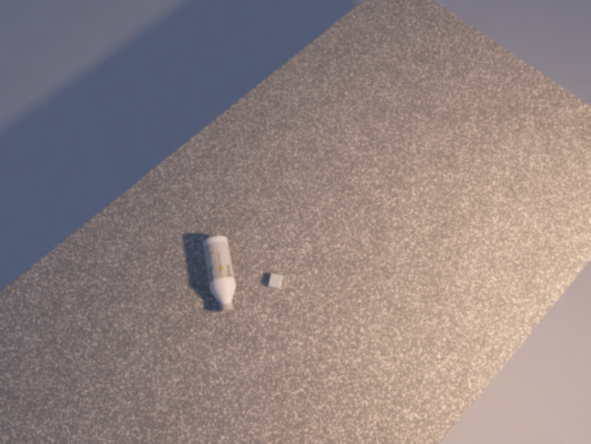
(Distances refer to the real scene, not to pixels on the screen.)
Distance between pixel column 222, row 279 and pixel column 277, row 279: 13.6 centimetres
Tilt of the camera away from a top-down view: 21°
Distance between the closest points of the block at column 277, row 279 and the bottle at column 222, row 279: 7.8 centimetres
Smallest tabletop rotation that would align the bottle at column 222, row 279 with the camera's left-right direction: 77°
